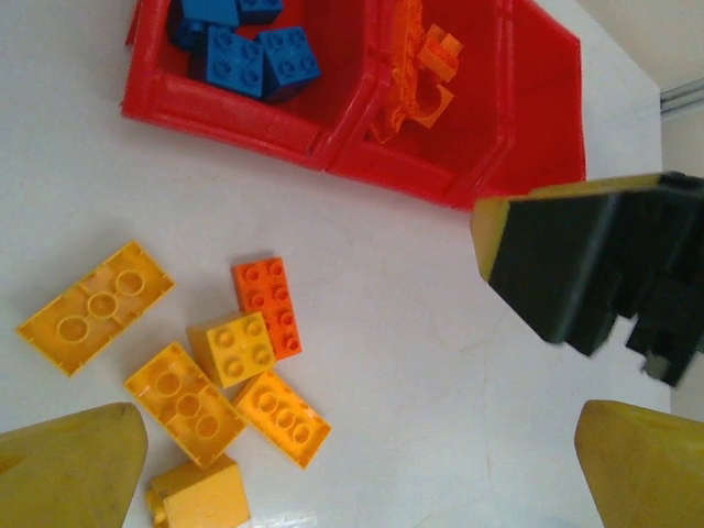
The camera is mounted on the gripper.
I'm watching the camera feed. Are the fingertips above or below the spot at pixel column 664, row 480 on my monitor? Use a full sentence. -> In the photo, the fingertips are above the spot at pixel column 664, row 480.
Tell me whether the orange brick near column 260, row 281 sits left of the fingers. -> Yes.
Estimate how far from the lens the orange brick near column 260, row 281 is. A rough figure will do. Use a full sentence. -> The range from the camera to the orange brick near column 260, row 281 is 266 mm.
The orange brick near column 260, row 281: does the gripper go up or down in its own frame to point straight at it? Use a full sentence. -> In the end effector's frame, the vertical direction toward the orange brick near column 260, row 281 is down.
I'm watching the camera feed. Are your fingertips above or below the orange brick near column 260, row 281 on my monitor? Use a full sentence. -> In the image, the fingertips are below the orange brick near column 260, row 281.
